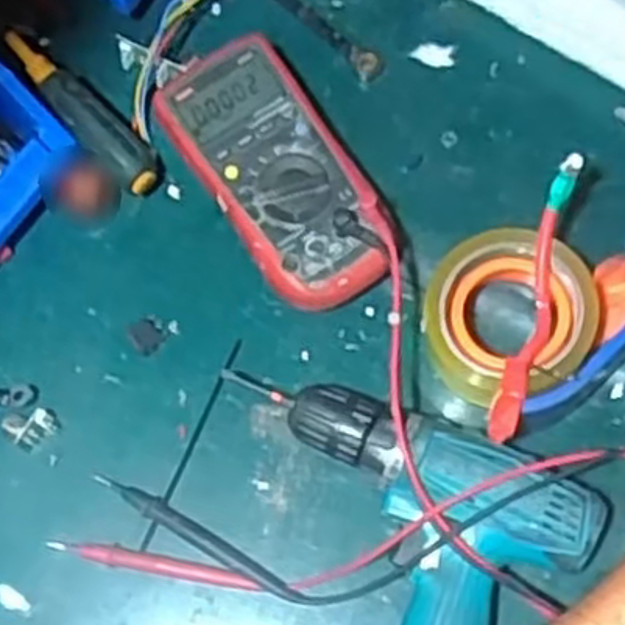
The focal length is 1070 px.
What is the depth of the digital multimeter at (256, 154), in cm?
66.9
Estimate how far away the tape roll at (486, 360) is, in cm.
63.8
